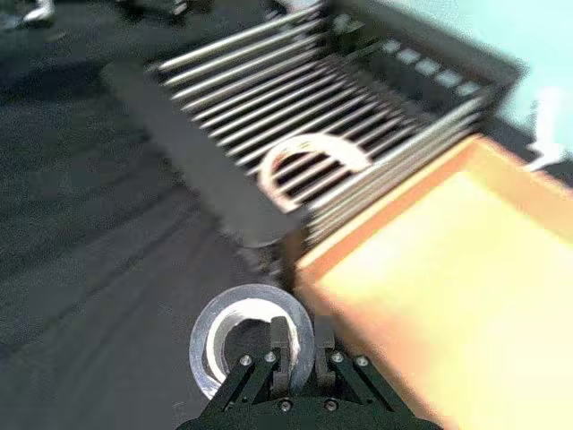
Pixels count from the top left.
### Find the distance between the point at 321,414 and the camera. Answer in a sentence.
The depth at the point at 321,414 is 116 mm.

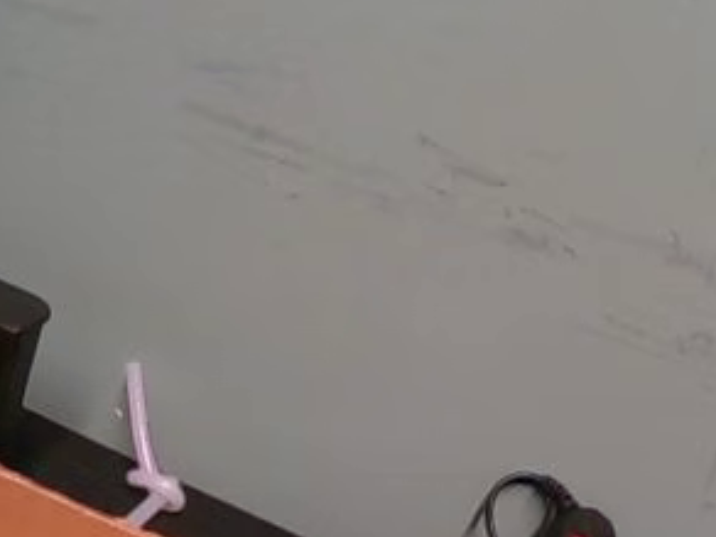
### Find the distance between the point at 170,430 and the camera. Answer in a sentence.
The depth at the point at 170,430 is 446 mm.

